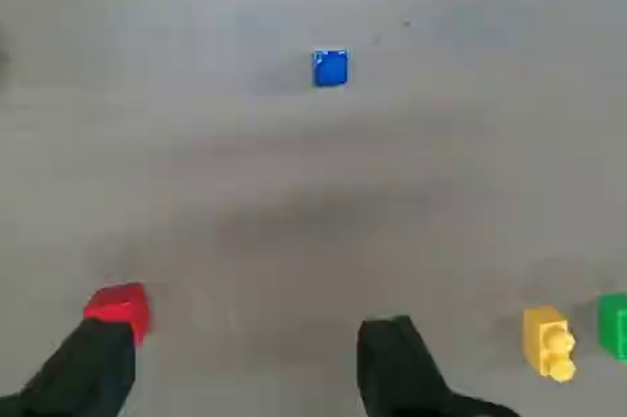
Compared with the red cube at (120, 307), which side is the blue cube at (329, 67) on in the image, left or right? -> right
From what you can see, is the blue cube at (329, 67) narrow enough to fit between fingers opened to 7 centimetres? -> Yep.
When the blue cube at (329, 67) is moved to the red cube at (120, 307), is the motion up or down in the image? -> down
